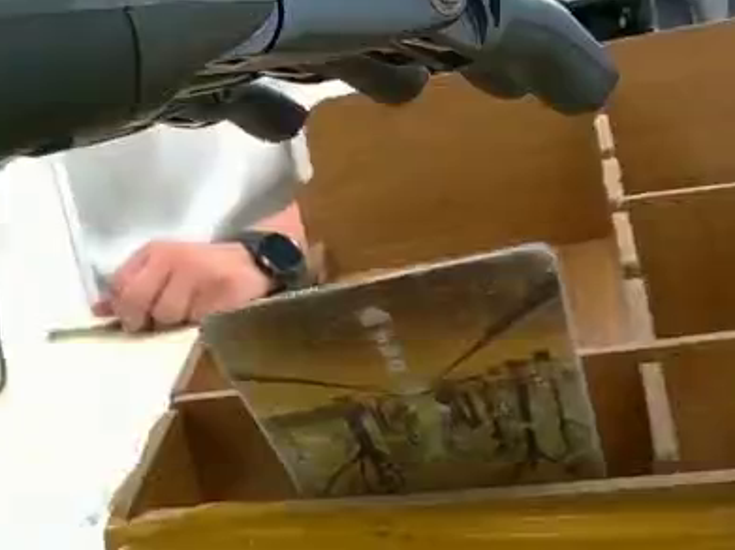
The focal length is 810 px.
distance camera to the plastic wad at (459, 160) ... Not in the image
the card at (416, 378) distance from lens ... 12.5 centimeters
